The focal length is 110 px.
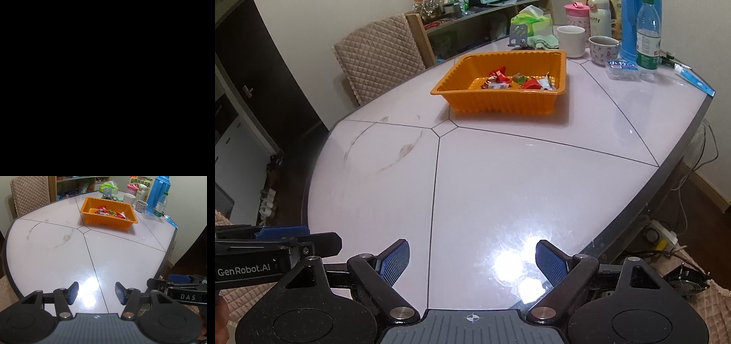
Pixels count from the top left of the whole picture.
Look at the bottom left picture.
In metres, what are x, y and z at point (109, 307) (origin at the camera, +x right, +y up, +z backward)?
(0.019, -0.139, -0.297)

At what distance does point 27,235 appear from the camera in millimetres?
398

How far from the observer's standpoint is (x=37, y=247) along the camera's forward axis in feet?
1.214

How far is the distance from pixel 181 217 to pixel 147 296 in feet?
4.577

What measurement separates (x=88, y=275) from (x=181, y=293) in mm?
282

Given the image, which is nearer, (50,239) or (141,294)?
(141,294)

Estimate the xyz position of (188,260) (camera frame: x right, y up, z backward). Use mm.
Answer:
(1256, -9, -1236)

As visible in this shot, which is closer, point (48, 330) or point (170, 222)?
point (48, 330)

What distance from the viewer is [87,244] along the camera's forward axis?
16.71 inches

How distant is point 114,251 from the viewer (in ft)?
1.401

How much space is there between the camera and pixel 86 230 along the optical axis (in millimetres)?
473

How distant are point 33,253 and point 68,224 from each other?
223mm

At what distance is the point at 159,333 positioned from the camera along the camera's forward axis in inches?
1.63

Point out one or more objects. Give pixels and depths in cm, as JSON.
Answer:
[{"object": "quilted chair", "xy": [30, 193], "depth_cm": 78.7}, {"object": "blue thermos", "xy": [159, 190], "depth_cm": 55.5}, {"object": "seed bag", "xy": [141, 180], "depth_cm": 69.3}, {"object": "orange plastic tray", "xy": [106, 222], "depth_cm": 49.9}]

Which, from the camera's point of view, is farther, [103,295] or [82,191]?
[82,191]

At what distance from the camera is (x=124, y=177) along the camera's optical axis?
46.91 inches

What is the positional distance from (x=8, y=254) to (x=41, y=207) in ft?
1.251

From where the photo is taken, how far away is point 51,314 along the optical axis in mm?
252
